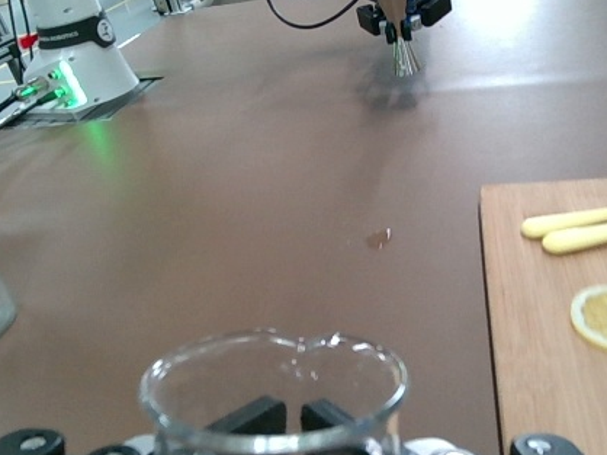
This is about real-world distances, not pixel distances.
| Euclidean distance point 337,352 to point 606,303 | 11.8 inches. |
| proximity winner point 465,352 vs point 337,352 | Point 337,352. |
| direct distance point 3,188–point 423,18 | 25.1 inches. |
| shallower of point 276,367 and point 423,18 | Point 276,367. |
